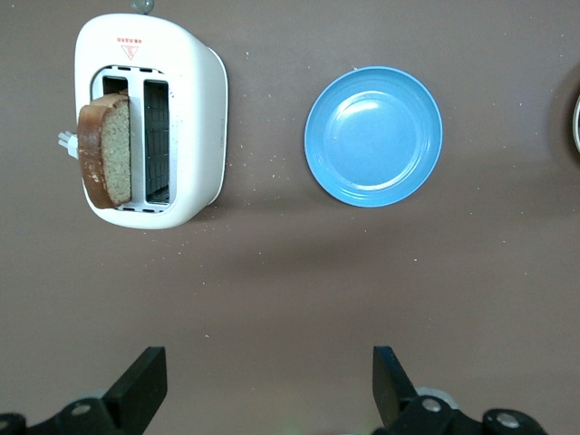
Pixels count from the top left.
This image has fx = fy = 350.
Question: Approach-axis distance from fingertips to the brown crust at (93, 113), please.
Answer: Approx. 15.5 centimeters

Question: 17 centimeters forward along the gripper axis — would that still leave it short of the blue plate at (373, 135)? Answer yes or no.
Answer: Yes

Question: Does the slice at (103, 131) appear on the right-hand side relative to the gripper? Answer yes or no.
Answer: No

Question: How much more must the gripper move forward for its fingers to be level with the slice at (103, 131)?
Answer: Approx. 15.7 centimeters

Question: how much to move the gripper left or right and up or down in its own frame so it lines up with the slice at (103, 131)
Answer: 15.8 centimeters to the left, then 12.9 centimeters up

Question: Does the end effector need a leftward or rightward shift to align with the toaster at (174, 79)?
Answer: Left

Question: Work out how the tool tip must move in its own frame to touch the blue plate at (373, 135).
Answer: 12.9 centimeters to the right, then 15.8 centimeters up, then 37.0 centimeters forward

